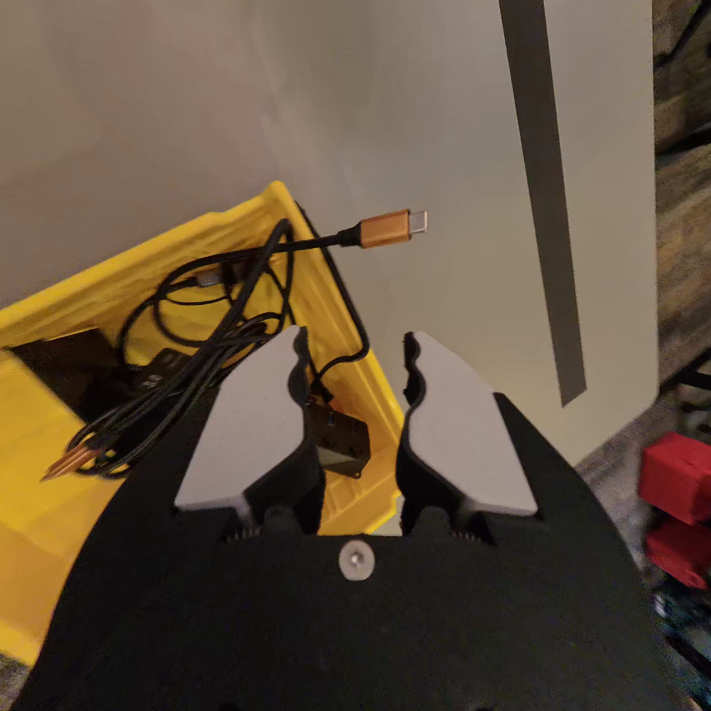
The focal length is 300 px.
What distance separates the surface at column 660, row 176 from the camera (centimeters)?
Answer: 133.3
What distance separates the surface at column 566, row 463 from the camera (centimeters)?
Answer: 7.0
What distance separates the surface at column 562, row 49 from the camera (centimeters)?
Answer: 27.5
What distance separates the surface at column 469, row 83 from the camera (centimeters)?
Answer: 25.5
What distance separates the surface at column 384, row 240 from the camera (centimeters)?
Answer: 12.2
What distance separates the surface at column 505, row 334 from the camera (centimeters)?
Answer: 34.0
Report the depth value at the surface at column 49, row 66. Give it in centimeters.
Answer: 17.1
